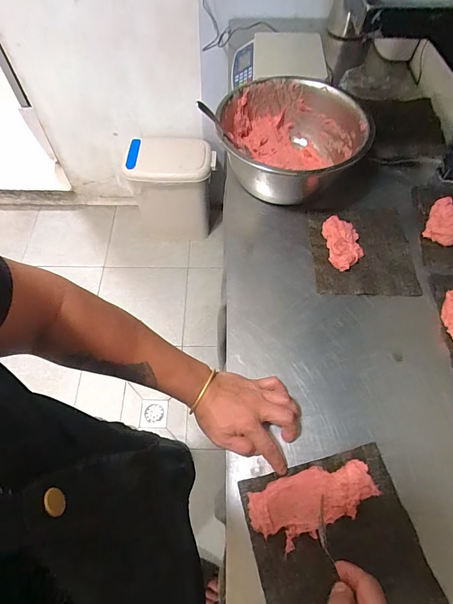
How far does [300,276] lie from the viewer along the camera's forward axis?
0.612m

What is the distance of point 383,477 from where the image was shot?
0.459 meters

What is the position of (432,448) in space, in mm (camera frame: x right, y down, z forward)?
(287, 205, 475)

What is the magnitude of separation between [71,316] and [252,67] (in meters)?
0.847

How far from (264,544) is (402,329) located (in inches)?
14.79

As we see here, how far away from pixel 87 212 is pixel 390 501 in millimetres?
1779

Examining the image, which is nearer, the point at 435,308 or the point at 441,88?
the point at 435,308

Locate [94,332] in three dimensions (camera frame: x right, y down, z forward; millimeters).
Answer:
(-144, 33, 372)

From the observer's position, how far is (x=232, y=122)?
2.279ft

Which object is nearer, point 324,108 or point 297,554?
point 297,554

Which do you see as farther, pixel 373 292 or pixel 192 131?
pixel 192 131

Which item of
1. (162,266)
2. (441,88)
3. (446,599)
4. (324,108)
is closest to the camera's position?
(446,599)

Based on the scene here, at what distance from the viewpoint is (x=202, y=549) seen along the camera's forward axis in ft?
3.486

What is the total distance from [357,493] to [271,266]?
0.375 m

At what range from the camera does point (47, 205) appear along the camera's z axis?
1.763 meters

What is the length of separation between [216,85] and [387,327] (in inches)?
41.29

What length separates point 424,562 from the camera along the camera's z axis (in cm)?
41.6

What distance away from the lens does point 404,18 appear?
48.3 cm

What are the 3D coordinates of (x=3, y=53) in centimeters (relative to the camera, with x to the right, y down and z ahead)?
(-85.2, -94.9, 129.8)

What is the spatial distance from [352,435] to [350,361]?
0.109 metres

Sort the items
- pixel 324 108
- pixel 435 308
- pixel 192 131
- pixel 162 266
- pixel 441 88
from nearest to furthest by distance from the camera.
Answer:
pixel 435 308
pixel 324 108
pixel 441 88
pixel 192 131
pixel 162 266

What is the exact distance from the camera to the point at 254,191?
677 mm

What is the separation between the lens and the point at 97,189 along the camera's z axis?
1.693 meters
